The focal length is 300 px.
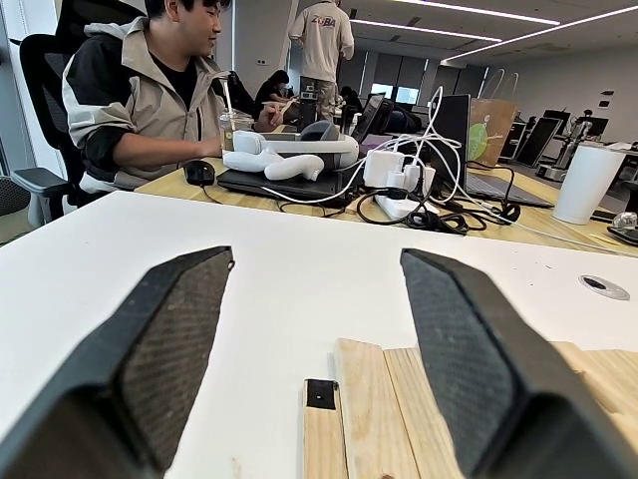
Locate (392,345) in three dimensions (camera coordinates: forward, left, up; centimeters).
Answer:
(25.9, -6.4, -8.4)

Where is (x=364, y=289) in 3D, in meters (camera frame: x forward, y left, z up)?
(0.332, -0.052, -0.047)

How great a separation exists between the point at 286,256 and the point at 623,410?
1.035ft

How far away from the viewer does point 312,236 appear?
0.440 m

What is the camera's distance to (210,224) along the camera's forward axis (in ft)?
1.416

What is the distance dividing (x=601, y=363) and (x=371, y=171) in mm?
494

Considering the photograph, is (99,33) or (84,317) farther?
(99,33)

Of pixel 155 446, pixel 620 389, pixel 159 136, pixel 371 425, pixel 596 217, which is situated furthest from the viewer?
pixel 159 136

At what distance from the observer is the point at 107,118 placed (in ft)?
2.466

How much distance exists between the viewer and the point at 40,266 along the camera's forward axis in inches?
11.52

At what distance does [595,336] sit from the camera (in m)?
0.309

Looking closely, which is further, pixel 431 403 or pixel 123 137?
pixel 123 137

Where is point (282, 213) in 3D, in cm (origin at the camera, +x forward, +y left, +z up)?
(51.0, 5.9, 5.8)

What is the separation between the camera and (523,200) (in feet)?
2.644

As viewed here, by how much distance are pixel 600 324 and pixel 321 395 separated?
0.338m

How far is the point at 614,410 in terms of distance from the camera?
0.643 ft

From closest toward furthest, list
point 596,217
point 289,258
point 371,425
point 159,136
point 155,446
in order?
point 155,446 → point 371,425 → point 289,258 → point 596,217 → point 159,136

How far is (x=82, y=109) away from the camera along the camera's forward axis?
2.431ft

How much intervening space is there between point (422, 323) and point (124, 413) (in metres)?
0.070

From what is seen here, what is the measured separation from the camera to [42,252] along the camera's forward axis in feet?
1.029

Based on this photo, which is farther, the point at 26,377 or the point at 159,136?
the point at 159,136

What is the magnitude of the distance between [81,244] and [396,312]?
351mm

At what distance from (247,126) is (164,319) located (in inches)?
31.68
